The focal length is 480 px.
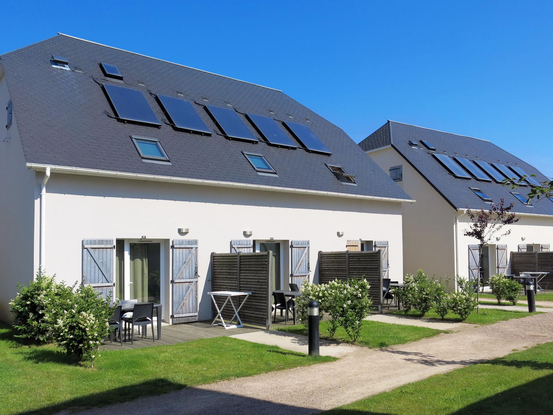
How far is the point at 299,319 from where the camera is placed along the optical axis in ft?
32.7

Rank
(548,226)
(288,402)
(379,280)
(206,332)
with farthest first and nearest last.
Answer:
(548,226) > (379,280) > (206,332) > (288,402)

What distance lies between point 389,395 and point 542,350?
4.02 m

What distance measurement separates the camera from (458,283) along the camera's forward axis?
1366 centimetres

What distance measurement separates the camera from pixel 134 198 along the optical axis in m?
10.6

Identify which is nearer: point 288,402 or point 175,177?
point 288,402

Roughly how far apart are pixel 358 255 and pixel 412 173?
7.59 metres

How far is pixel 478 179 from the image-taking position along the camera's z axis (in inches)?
827

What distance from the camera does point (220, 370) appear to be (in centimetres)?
700

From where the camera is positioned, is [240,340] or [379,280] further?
[379,280]

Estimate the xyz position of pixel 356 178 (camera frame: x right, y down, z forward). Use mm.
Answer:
(2615, -945, 15547)

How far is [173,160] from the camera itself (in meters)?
11.5

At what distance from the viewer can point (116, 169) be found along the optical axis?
33.4 feet

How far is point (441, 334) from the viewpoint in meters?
10.0

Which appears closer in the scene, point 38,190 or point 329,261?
point 38,190

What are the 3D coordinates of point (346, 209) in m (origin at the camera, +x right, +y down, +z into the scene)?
(2.15, 0.06, 14.59)

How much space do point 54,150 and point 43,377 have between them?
4.97 m

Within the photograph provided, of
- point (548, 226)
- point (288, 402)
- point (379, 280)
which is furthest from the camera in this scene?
point (548, 226)

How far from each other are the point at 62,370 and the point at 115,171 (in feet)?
14.7

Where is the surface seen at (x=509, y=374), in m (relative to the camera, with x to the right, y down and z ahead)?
(3.19, 2.28, 6.54)

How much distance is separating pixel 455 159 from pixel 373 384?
17.7 m

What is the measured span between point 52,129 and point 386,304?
1080 cm

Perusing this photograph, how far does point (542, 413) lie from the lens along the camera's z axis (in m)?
4.95
